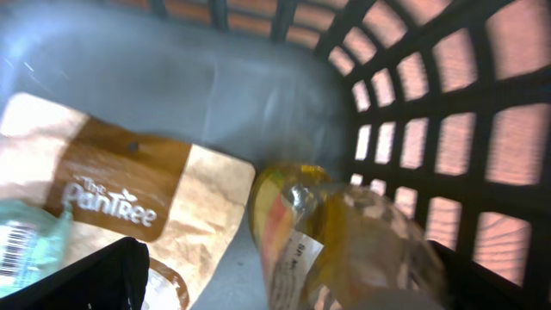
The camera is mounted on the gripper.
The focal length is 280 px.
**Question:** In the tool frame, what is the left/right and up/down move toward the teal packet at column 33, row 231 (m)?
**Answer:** Left: 0.125 meters, down: 0.026 meters

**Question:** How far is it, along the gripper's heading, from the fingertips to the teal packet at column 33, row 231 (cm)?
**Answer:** 4.0 centimeters

